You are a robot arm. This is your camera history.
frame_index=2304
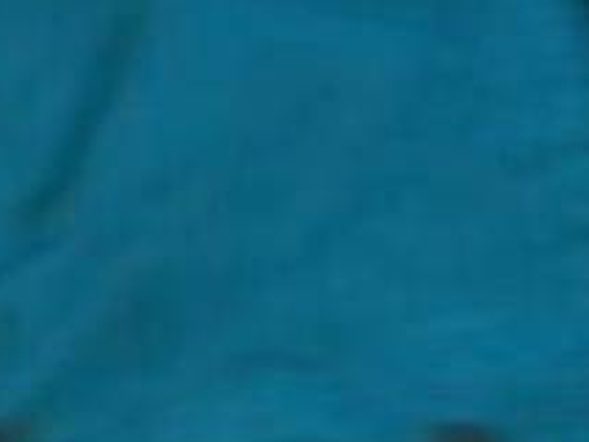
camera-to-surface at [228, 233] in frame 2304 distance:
25.0 cm
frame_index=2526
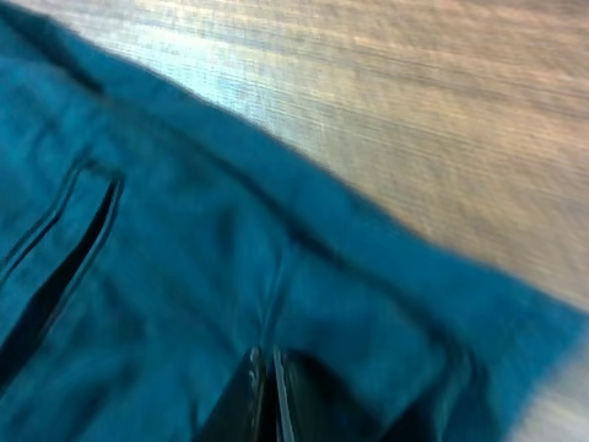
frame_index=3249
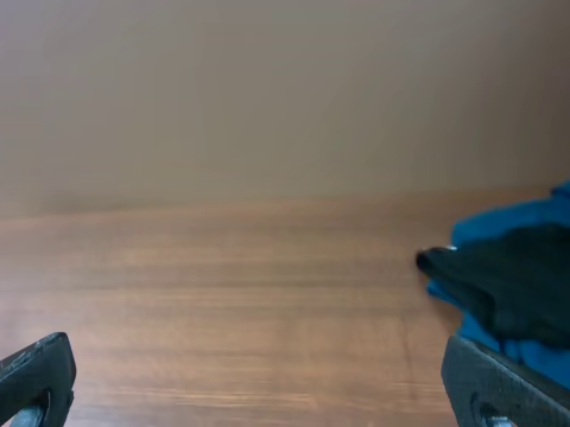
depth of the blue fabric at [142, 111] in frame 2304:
25.7 cm
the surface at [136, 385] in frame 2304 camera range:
26.3 cm
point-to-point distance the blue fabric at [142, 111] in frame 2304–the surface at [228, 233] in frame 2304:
4.4 cm
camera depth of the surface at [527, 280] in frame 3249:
35.6 cm
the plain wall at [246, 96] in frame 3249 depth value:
55.7 cm
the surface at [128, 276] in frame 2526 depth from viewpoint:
13.5 cm
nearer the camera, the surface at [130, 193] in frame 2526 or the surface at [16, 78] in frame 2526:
The surface at [130, 193] in frame 2526
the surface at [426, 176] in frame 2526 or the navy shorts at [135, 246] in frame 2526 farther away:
The navy shorts at [135, 246] in frame 2526
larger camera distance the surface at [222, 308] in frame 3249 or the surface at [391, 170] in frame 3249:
The surface at [391, 170] in frame 3249
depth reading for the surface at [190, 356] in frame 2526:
12.4 cm
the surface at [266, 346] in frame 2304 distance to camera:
24.7 cm
